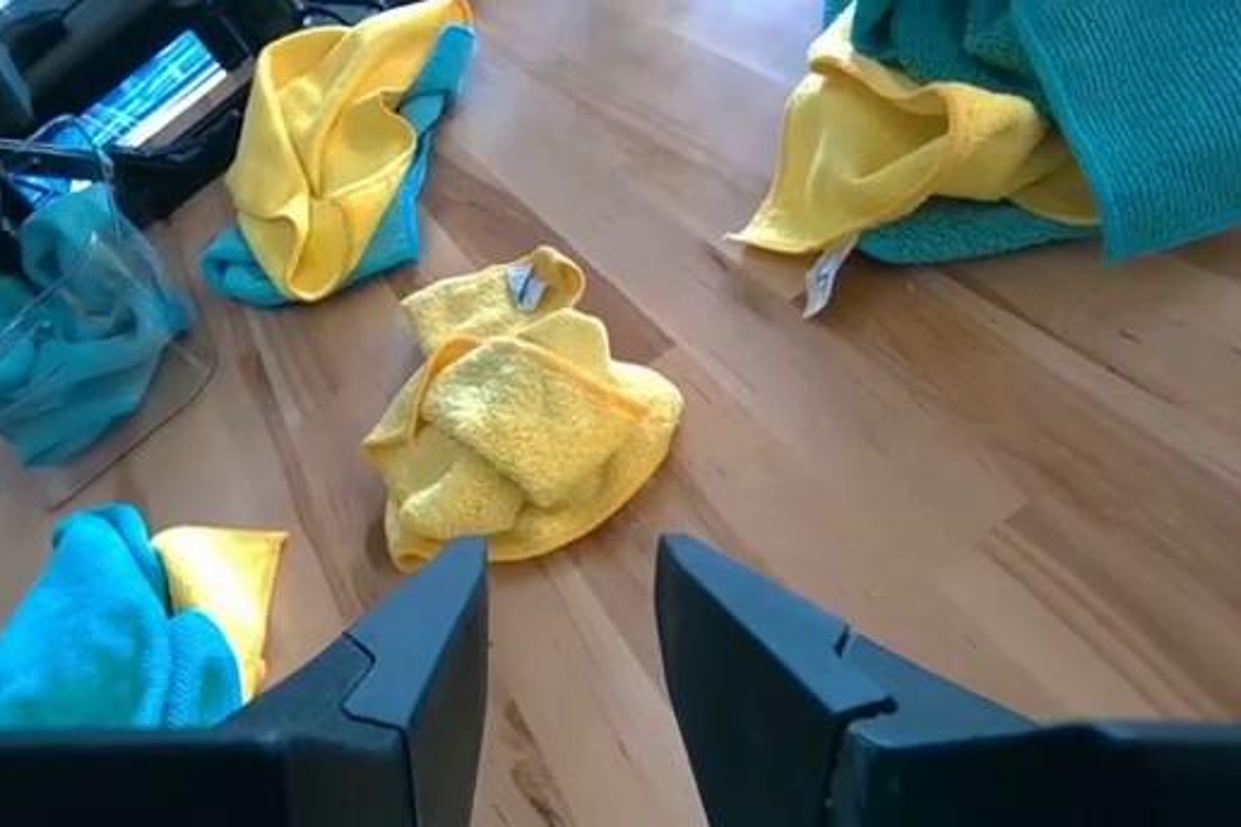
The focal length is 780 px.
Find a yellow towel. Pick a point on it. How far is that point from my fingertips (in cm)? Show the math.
Where the fingertips would meet: at (585, 567), depth ≈ 10.9 cm
Yellow towel: at (520, 441), depth ≈ 28.7 cm
Ahead = object depth - fingertip depth = 28.7 - 10.9 = 17.8 cm
Right of the fingertips ≈ -0.6 cm
Down from the fingertips ≈ -1.6 cm
Straight-line distance = √(ahead² + right² + down²) = √(17.8² + (-0.6)² + (-1.6)²) = 17.9 cm
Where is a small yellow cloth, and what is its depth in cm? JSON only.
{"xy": [893, 143], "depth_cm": 28.0}
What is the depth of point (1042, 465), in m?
0.239
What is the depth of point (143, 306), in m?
0.470
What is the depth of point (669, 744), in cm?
24.5
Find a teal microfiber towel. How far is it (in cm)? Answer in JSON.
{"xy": [232, 268], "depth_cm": 51.6}
